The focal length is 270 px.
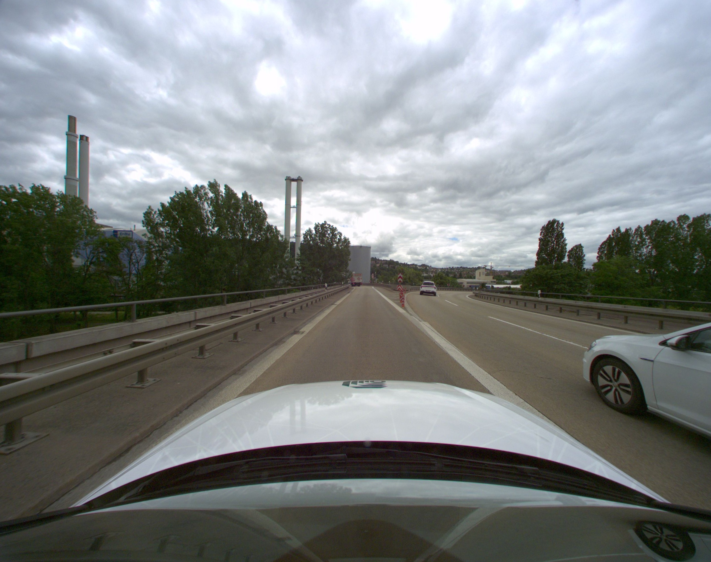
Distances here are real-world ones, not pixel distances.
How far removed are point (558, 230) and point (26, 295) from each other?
97.1m

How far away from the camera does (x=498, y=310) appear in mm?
15673

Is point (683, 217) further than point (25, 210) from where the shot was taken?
Yes

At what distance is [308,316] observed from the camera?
1086cm

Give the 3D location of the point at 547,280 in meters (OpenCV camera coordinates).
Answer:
(38.34, 0.20, 54.47)

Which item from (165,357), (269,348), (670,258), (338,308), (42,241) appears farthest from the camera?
(670,258)

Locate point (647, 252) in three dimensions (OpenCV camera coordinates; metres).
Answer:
(65.93, -6.13, 61.06)

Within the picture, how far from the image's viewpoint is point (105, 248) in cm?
4177

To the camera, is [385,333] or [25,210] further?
[25,210]

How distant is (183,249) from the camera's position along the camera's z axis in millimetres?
41324

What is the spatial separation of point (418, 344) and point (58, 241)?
59.9 metres

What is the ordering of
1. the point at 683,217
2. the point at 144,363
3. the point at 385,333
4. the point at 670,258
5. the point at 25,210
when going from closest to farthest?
the point at 144,363
the point at 385,333
the point at 25,210
the point at 670,258
the point at 683,217

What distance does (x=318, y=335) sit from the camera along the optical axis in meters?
7.33

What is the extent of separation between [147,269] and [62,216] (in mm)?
13114

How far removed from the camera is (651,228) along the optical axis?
197 ft

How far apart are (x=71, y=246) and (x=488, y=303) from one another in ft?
227

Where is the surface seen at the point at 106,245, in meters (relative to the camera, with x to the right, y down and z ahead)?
(-39.85, -5.19, 41.65)

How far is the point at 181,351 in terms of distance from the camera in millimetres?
3888

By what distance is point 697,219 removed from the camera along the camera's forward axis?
6067 centimetres

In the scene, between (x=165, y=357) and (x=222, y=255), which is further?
(x=222, y=255)

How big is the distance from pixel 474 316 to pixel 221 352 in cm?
1023

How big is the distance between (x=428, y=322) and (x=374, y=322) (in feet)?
6.53

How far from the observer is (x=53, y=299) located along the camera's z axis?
42.5 metres
